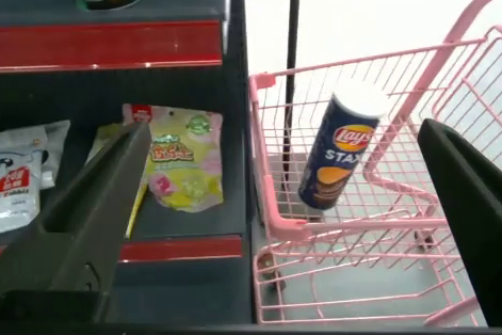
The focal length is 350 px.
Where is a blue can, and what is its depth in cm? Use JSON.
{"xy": [357, 105], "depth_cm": 42.4}
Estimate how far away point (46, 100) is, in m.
0.759
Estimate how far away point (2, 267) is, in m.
0.068
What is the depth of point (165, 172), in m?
0.615
